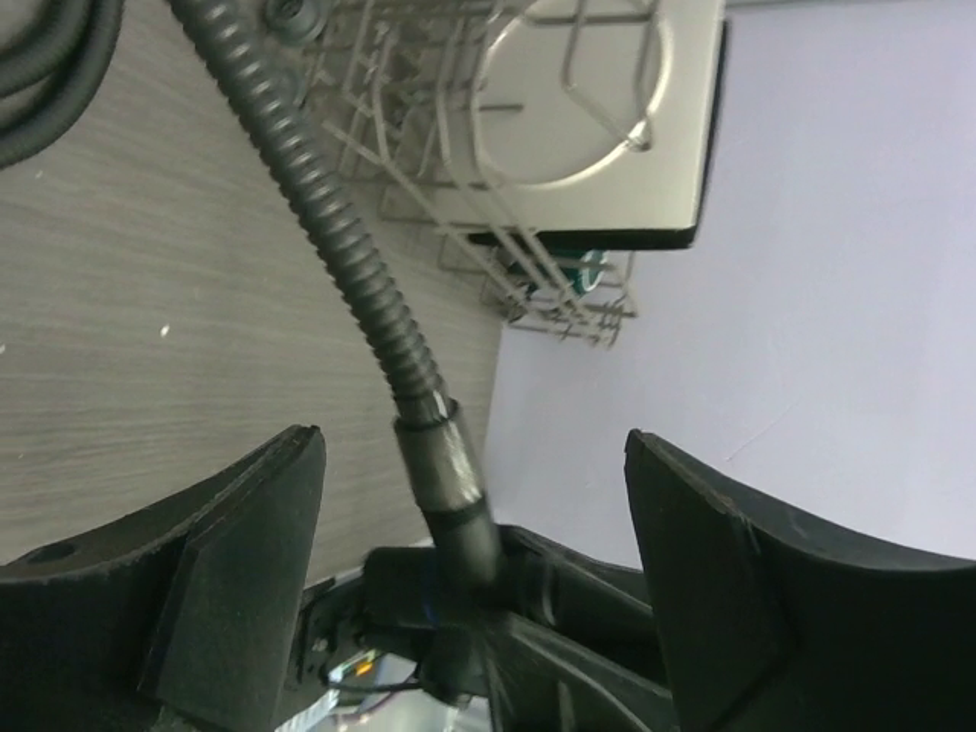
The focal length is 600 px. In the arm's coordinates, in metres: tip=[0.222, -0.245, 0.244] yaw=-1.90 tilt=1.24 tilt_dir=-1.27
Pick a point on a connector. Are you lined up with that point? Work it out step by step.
Connector: pixel (446, 481)
Where the gripper would land if lowered vertically: (435, 435)
Offset right in the image ≈ 0.002 m
Offset up in the image ≈ -0.014 m
Image right, in the arm's axes = (cos(yaw), sin(yaw)) = (cos(-1.90), sin(-1.90)) = (-0.323, -0.946)
Image up, in the arm's axes = (-sin(yaw), cos(yaw)) = (0.946, -0.323)
Move = offset right · image right + offset up · image up = 0.002 · (-0.323, -0.946) + (-0.014) · (0.946, -0.323) = (-0.014, 0.003) m
New position = tip + move = (0.222, -0.245) + (-0.014, 0.003) = (0.208, -0.242) m
Length of the move = √((-0.014)² + 0.003²) = 0.014 m
Lined up (within 0.02 m)? 0.014 < 0.02, so yes
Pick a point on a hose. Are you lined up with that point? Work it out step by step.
Hose: pixel (343, 244)
Where the gripper would land if lowered vertically: (435, 435)
Offset right in the image ≈ -0.016 m
Offset up in the image ≈ 0.048 m
Image right, in the arm's axes = (cos(yaw), sin(yaw)) = (cos(-1.90), sin(-1.90)) = (-0.323, -0.946)
Image up, in the arm's axes = (-sin(yaw), cos(yaw)) = (0.946, -0.323)
Move = offset right · image right + offset up · image up = -0.016 · (-0.323, -0.946) + 0.048 · (0.946, -0.323) = (0.051, 0.000) m
New position = tip + move = (0.222, -0.245) + (0.051, 0.000) = (0.273, -0.245) m
Length of the move = √(0.051² + 0.000²) = 0.051 m
Lined up (within 0.02 m)? 0.051 ≥ 0.02, so no
